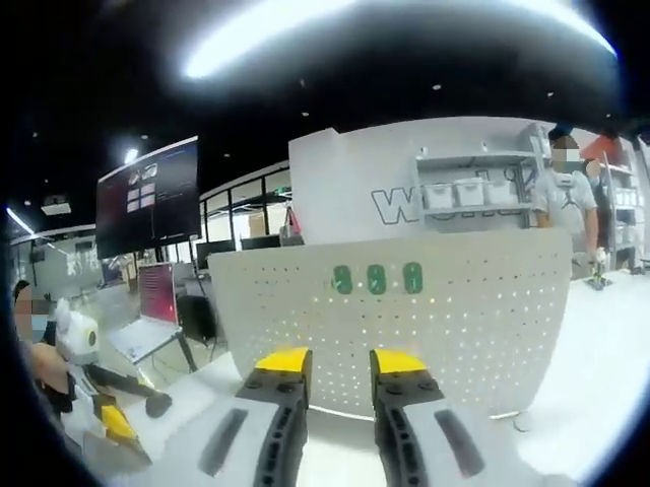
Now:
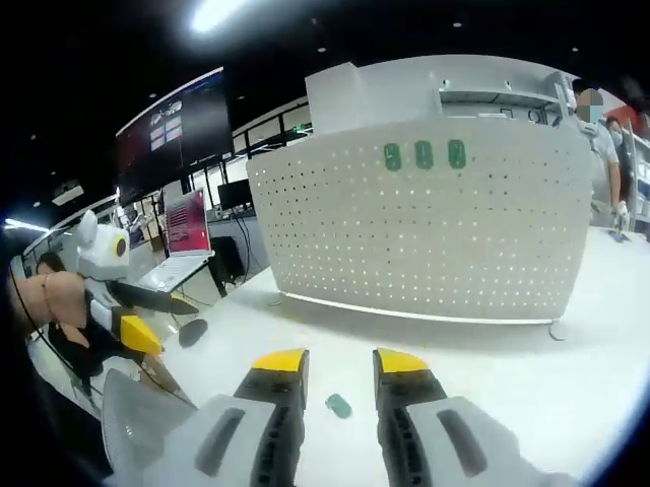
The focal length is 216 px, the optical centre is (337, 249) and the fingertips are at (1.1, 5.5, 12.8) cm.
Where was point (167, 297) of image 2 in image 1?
[135, 382]
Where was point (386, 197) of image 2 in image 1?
[340, 311]
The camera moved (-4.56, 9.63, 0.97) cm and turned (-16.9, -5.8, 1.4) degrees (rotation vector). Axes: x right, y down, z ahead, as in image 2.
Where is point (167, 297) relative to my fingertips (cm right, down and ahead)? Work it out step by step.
In image 1: (135, 382)
Lens distortion: too large to triangulate
Estimated depth ≈ 22.5 cm
Right of the camera ≈ -23.9 cm
Down from the camera ≈ 6.8 cm
From the fingertips = (right, down, depth) − fingertips = (-23.9, 6.8, 22.5) − (1.1, 5.5, 12.8) = (-25.0, 1.3, 9.7) cm
Would the fingertips close on that exact spot? no
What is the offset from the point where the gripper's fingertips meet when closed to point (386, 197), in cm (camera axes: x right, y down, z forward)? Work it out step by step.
In image 1: (340, 311)
Lens distortion: too large to triangulate
Estimated depth ≈ 34.6 cm
Right of the camera ≈ 8.1 cm
Down from the camera ≈ -8.7 cm
From the fingertips = (right, down, depth) − fingertips = (8.1, -8.7, 34.6) − (1.1, 5.5, 12.8) = (7.0, -14.2, 21.8) cm
Would the fingertips close on that exact spot? no
